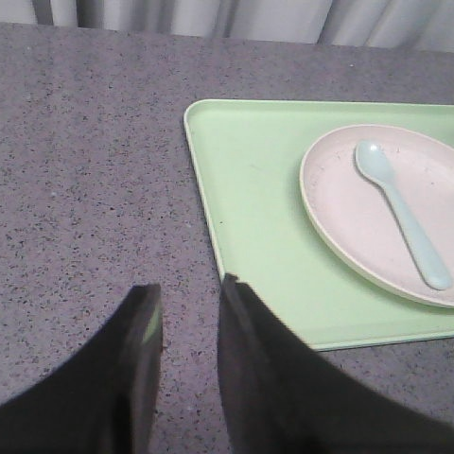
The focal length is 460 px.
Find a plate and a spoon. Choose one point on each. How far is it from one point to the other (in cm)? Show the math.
Plate: at (445, 188), depth: about 44.3 cm
Spoon: at (373, 163), depth: about 43.9 cm
Offset across the image: about 7.3 cm
Depth offset = 44.3 - 43.9 = 0.4 cm
Straight-line distance = sqrt(offset across the image^2 + depth offset^2) = sqrt(7.3^2 + 0.4^2) = 7.3 cm
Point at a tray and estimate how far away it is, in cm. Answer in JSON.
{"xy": [249, 146], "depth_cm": 44.8}
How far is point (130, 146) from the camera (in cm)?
42.6
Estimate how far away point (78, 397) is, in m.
0.067
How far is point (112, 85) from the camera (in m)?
0.479
